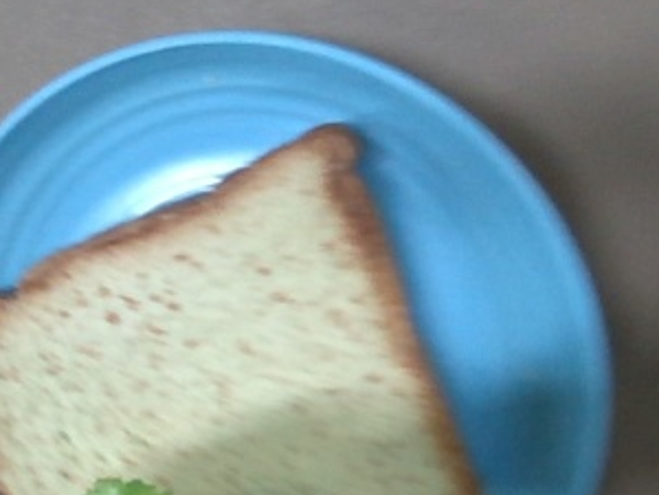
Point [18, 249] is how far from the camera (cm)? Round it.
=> About 25 cm.
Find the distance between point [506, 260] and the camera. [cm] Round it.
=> About 23 cm.
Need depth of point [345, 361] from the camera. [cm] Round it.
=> About 23 cm.
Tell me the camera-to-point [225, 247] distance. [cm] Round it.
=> About 23 cm.
